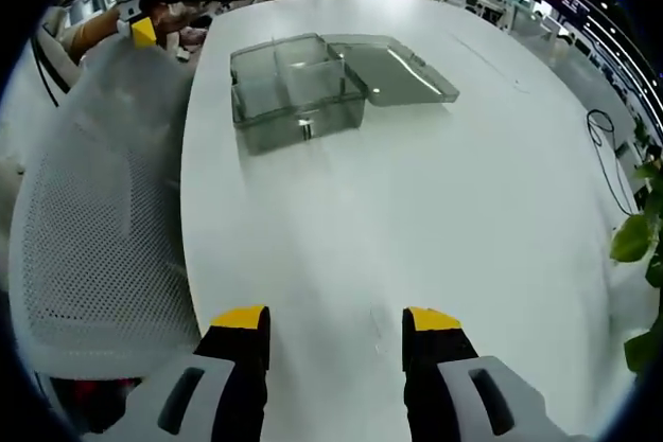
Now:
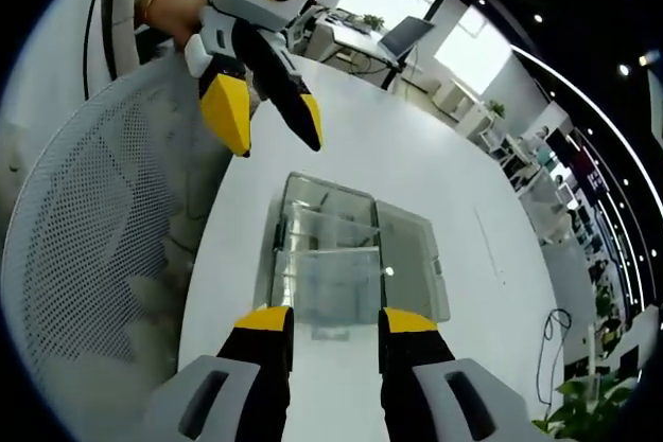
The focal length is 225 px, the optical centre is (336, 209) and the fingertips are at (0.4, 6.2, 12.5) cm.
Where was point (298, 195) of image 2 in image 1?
[246, 67]
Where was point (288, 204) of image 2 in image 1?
[239, 80]
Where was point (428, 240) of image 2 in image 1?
[396, 47]
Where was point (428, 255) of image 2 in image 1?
[403, 57]
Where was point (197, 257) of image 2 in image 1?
[181, 178]
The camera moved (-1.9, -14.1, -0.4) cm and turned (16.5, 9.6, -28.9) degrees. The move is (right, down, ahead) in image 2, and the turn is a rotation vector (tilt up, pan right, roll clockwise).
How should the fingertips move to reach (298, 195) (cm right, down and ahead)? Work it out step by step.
In image 1: (246, 67)
Lens distortion: too large to triangulate
Depth ≈ 28.6 cm
Right of the camera = (x - centre x) * depth / focal length = (298 - 336) * 28.6 / 225 = -4.8 cm
Down from the camera = (y - centre y) * depth / focal length = (195 - 209) * 28.6 / 225 = -1.8 cm
From the fingertips = (right, down, depth) - fingertips = (-4.8, -1.8, 28.6) - (0.4, 6.2, 12.5) = (-5.2, -8.0, 16.1) cm
Between the fingers? no
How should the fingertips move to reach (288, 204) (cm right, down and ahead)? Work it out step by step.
In image 1: (239, 80)
Lens distortion: too large to triangulate
Depth ≈ 22.8 cm
Right of the camera ≈ -5.0 cm
Down from the camera ≈ -0.6 cm
From the fingertips = (right, down, depth) - fingertips = (-5.0, -0.6, 22.8) - (0.4, 6.2, 12.5) = (-5.4, -6.8, 10.3) cm
Between the fingers? no
